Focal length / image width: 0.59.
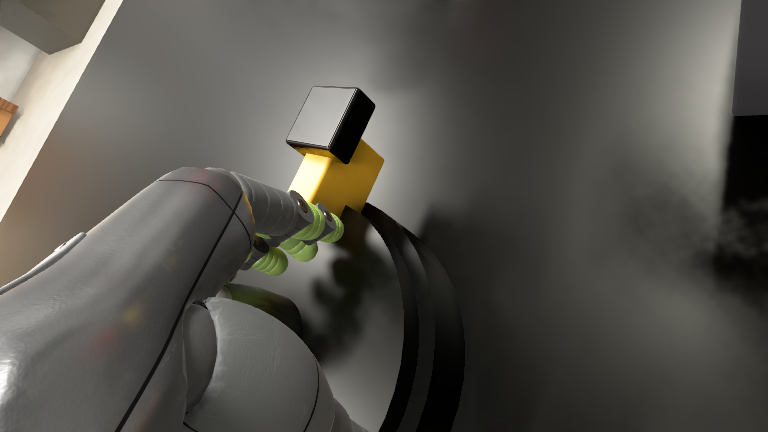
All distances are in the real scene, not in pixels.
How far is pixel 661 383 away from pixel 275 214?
0.164 meters

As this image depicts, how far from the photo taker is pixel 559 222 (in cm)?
22.9

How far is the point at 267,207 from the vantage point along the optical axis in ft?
0.507

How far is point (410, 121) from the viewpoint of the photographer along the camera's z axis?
31.2 cm

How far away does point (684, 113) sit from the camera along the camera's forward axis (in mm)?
217

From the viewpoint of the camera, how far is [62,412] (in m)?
0.063

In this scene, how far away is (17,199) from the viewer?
695 millimetres

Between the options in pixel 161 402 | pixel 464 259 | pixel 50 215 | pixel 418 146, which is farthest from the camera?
pixel 50 215

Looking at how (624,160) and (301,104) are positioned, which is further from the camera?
(301,104)

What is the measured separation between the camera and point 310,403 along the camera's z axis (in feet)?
0.344

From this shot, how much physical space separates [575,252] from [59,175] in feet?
2.271

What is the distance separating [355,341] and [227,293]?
2.43 inches

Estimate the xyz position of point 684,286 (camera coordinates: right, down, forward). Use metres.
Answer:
(0.125, 0.029, 0.190)

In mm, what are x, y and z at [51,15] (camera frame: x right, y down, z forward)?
(-2862, -1726, 3926)

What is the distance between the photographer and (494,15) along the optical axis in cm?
30.8

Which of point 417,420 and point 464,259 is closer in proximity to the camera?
point 417,420

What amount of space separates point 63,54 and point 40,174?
464.6 cm

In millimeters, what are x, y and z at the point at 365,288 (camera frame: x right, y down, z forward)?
(-9, 34, 217)

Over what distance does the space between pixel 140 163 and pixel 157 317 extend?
497mm

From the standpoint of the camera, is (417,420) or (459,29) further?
(459,29)

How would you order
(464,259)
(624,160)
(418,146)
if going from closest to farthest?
1. (624,160)
2. (464,259)
3. (418,146)

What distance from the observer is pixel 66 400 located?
64 mm

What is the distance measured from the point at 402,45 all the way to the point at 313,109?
14.3 cm
